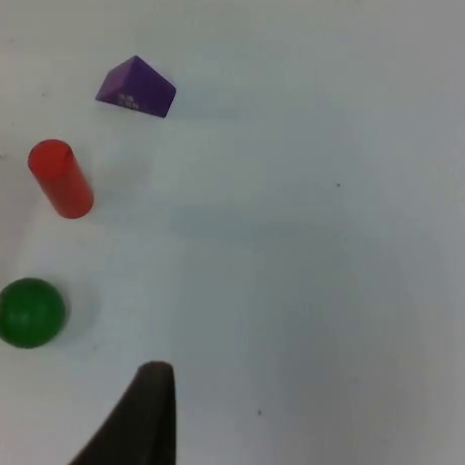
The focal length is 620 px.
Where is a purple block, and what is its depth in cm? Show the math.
Pixel: (133, 85)
Endpoints: (106, 75), (174, 93)
Size in pixels = sqrt((174 - 106)^2 + (93 - 75)^2) = 70 px
True size: about 5.6 cm
Depth = focal length * true size / size in pixels = 620 * 5.6 / 70 = 49.6 cm
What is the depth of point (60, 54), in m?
0.511
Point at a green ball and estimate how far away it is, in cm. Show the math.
Pixel: (29, 310)
Endpoints: (2, 339), (54, 287)
Size in pixels = sqrt((54 - 2)^2 + (339 - 287)^2) = 74 px
True size: about 4.4 cm
Depth = focal length * true size / size in pixels = 620 * 4.4 / 74 = 36.9 cm
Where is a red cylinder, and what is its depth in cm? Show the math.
Pixel: (54, 165)
Endpoints: (42, 188), (80, 169)
Size in pixels = sqrt((80 - 42)^2 + (188 - 169)^2) = 42 px
True size: about 2.7 cm
Depth = focal length * true size / size in pixels = 620 * 2.7 / 42 = 39.9 cm
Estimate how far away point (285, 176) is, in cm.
44.9
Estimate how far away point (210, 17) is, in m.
0.518
